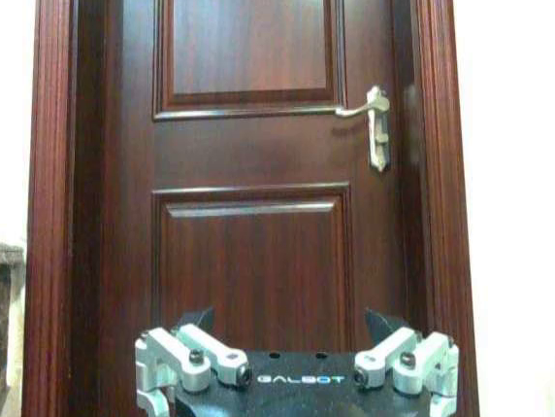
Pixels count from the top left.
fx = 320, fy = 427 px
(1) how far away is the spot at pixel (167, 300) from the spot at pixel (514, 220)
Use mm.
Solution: Looks like 708 millimeters.
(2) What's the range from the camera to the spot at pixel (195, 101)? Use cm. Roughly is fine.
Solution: The camera is 72 centimeters from the spot at pixel (195, 101).
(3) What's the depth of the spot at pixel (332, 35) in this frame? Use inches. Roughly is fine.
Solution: I'd say 29 inches.
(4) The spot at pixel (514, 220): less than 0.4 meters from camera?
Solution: no
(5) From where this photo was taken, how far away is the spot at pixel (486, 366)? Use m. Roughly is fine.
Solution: The depth is 0.57 meters.
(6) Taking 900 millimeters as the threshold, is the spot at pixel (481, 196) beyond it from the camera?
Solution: no
